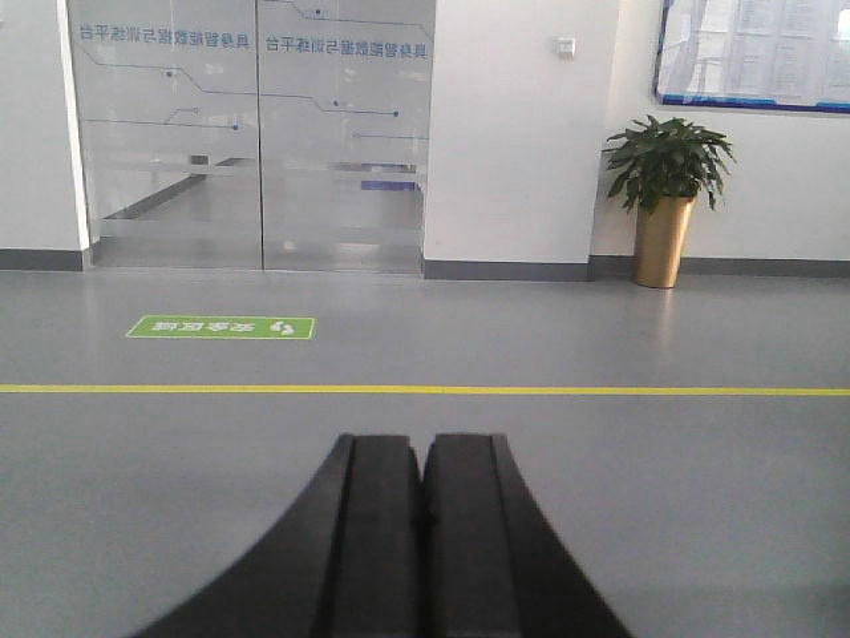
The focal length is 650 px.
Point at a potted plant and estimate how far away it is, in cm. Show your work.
Pixel: (668, 160)
Opposite edges: (634, 254), (681, 119)
Apparent size = sqrt((681 - 634)**2 + (254 - 119)**2) = 143 px
Real size ~ 75.9 cm
Distance from the camera = focal length * real size / apparent size = 650 * 75.9 / 143 = 345.0 cm
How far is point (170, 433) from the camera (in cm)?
189.8
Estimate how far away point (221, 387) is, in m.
2.205
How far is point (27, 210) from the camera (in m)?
3.366
